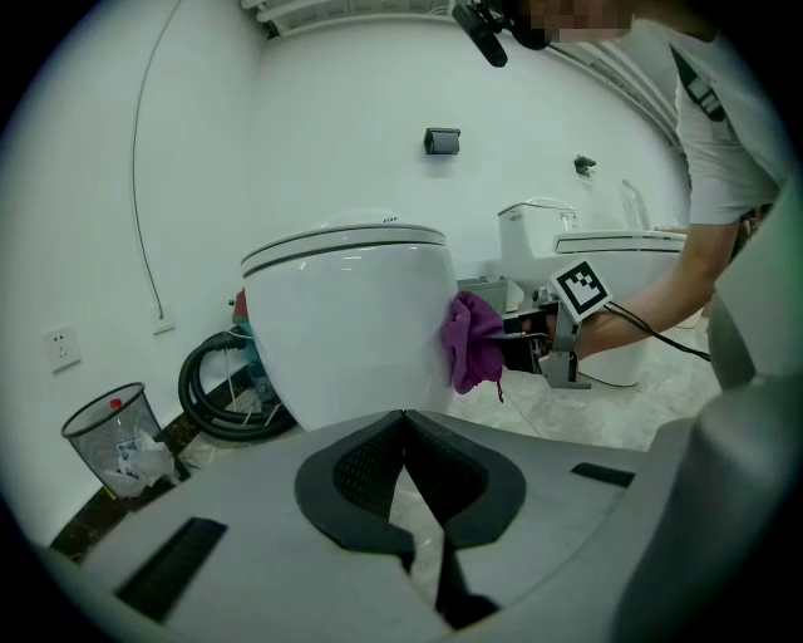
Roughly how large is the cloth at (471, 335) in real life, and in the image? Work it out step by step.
Physical size ≈ 13.8 cm
Endpoints: (470, 291), (473, 387)
Size in pixels = √((473 - 470)² + (387 - 291)²) = 96 px
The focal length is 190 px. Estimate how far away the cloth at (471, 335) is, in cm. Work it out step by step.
Distance = focal length × physical size / size in pixels = 190 × 13.8 / 96 = 27.3 cm
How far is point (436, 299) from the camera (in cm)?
22.7
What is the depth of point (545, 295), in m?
0.217
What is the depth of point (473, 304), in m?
0.250
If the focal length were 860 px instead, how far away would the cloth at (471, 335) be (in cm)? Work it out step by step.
Distance = focal length × physical size / size in pixels = 860 × 13.8 / 96 = 123.6 cm
